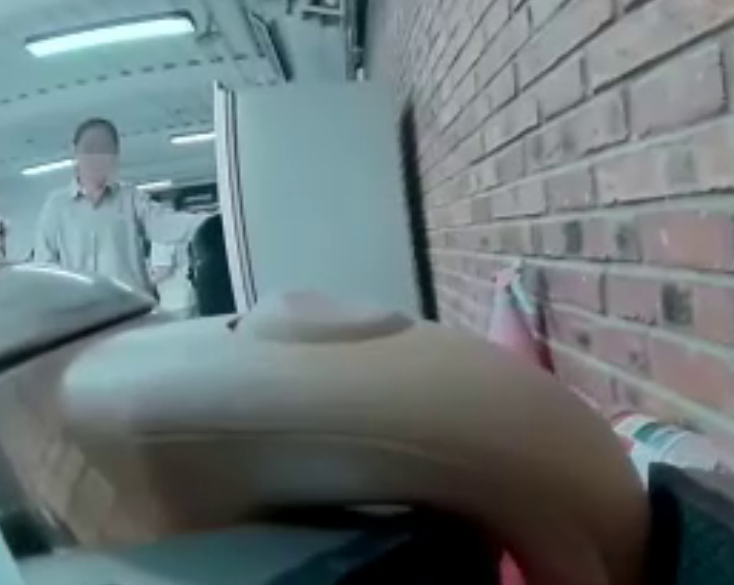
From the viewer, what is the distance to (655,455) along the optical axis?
0.855 feet

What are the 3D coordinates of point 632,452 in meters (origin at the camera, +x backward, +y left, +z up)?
(-0.287, -0.196, -0.133)

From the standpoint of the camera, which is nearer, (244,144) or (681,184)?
(681,184)

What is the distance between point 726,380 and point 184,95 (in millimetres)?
5020

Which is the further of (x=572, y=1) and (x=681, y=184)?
(x=572, y=1)

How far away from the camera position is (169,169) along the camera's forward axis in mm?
5623

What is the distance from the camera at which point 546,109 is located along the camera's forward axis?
1.520 feet

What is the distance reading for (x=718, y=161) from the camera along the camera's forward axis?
0.708 ft

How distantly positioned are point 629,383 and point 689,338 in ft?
0.392

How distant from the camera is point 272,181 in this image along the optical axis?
1.349 m

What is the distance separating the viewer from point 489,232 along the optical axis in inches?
30.12

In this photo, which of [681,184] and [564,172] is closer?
[681,184]

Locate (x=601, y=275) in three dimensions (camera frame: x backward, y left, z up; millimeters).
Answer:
(-402, -236, 16)

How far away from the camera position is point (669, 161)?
26.6 centimetres

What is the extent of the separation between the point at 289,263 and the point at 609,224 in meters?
1.108

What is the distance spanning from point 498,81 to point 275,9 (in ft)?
9.823

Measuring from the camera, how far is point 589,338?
1.479ft
